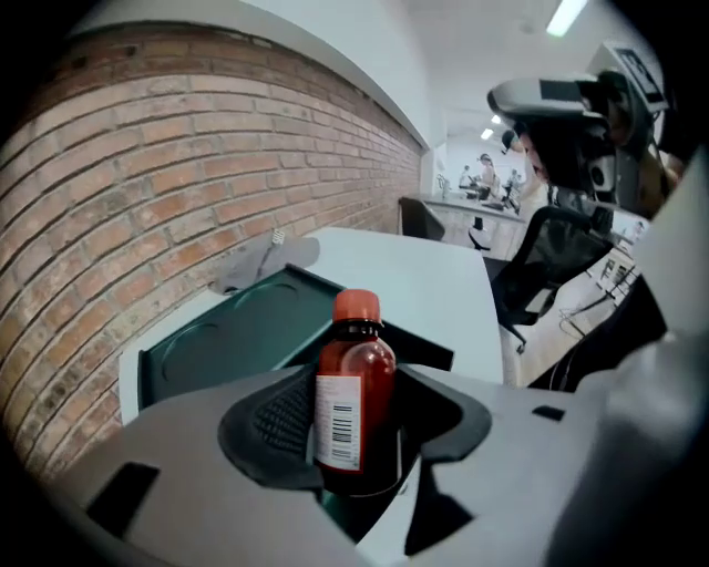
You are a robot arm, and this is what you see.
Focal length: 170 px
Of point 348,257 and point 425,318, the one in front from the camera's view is point 425,318.
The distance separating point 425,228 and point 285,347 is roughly 1.114 m.
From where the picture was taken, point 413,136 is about 1.445 m away.
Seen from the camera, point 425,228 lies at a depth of 1.027 m.
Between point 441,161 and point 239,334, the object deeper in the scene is point 441,161.
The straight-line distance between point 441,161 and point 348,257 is 4.916 m.
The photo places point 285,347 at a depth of 0.146 m.
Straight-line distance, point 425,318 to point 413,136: 2.128 m.
